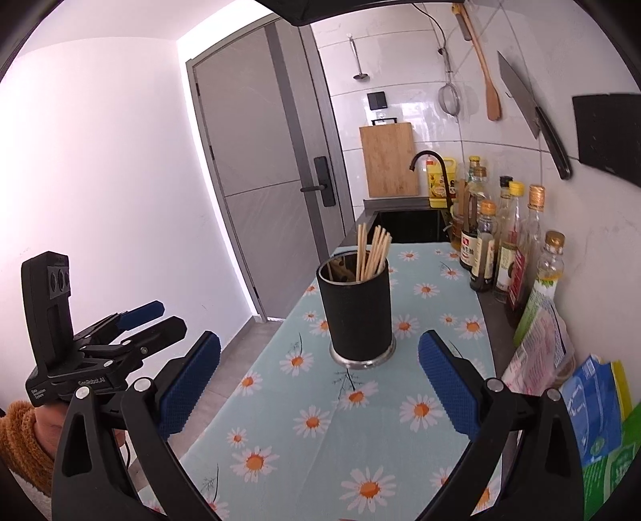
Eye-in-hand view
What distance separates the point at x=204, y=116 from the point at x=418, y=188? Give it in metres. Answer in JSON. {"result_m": 1.41}
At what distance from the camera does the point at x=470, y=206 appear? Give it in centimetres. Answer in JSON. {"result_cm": 48}
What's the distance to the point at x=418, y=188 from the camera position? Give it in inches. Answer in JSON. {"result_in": 43}
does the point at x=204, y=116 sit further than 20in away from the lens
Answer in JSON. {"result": true}
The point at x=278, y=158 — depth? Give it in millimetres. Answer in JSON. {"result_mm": 1308}
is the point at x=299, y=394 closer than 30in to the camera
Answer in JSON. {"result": true}
